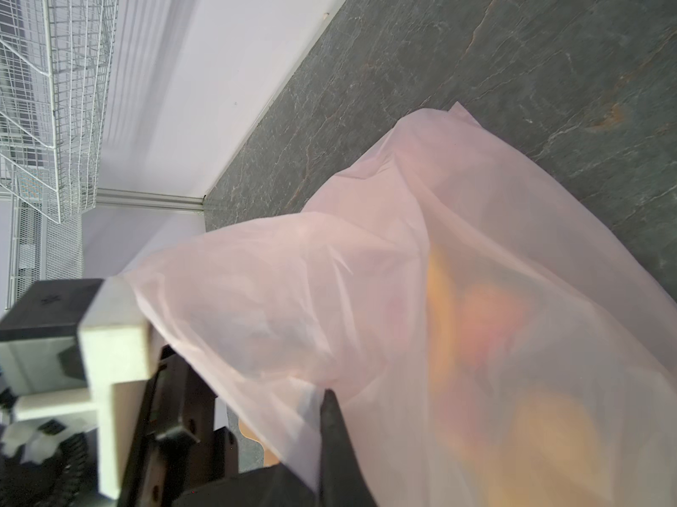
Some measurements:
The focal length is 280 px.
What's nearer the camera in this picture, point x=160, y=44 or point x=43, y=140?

Point x=160, y=44 is closer.

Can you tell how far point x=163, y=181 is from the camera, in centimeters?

It's roughly 70.6 cm from the lens.

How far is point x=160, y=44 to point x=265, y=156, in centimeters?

Somewhere around 21.7 cm.

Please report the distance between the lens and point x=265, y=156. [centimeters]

Close to 51.7 cm.

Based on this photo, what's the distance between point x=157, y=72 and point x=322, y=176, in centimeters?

Straight line: 33.3 cm.

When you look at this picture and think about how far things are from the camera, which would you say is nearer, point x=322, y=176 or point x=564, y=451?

Looks like point x=564, y=451.

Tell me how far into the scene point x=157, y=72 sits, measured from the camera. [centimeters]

Estimated at 44.7 cm.

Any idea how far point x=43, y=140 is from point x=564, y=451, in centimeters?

I'd say 80.9 cm.

